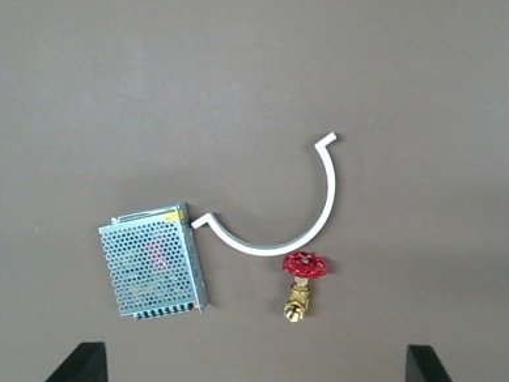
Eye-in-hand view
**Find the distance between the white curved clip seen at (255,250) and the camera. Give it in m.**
Approx. 0.599 m

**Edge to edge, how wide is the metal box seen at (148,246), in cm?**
Approx. 10.6 cm

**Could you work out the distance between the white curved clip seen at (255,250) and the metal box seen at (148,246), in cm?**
Approx. 12.5 cm

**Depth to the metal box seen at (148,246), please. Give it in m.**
Approx. 0.591 m

